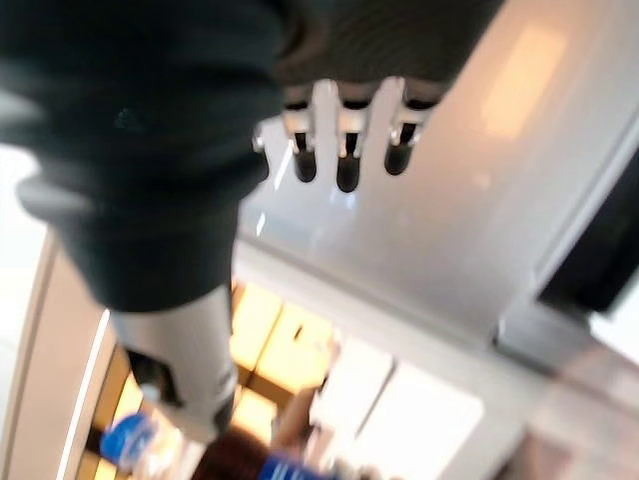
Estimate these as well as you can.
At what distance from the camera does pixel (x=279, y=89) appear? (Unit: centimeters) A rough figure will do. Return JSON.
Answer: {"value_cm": 7}
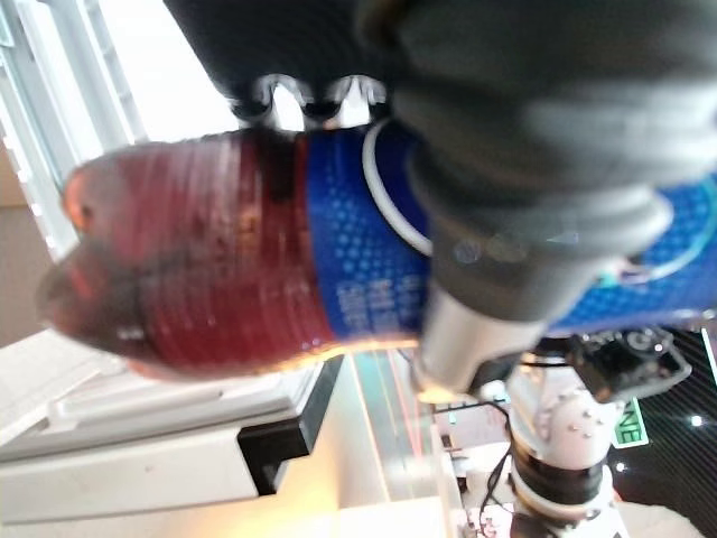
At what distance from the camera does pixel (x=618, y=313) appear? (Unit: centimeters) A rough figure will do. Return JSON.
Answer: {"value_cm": 9}
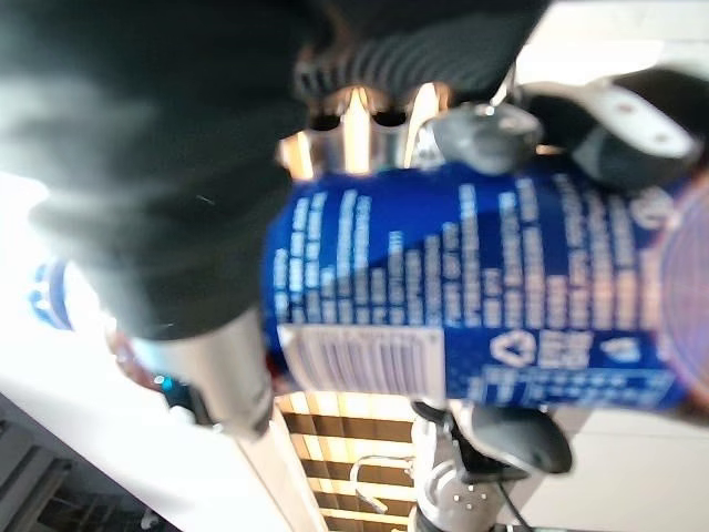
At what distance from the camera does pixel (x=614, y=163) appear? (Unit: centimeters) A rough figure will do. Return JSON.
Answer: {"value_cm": 7}
